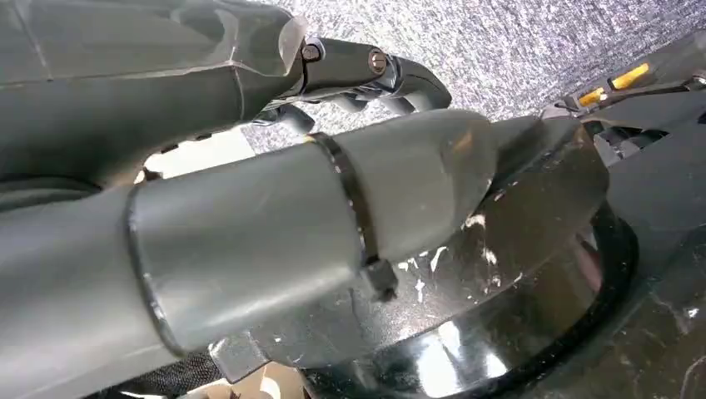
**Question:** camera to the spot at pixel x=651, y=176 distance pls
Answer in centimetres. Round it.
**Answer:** Roughly 13 cm.

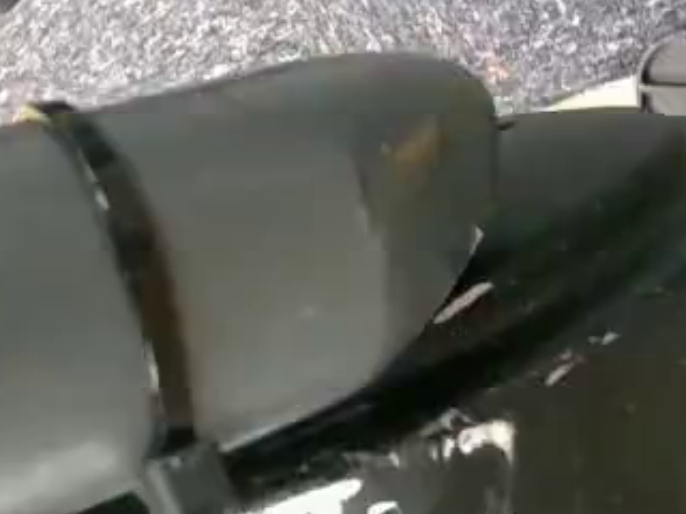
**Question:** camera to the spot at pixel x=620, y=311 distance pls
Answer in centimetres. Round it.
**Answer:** Roughly 7 cm.

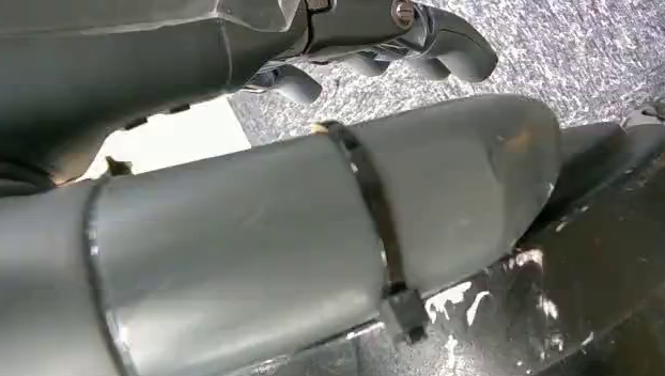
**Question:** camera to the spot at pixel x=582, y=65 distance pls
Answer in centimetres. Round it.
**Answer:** Roughly 64 cm.

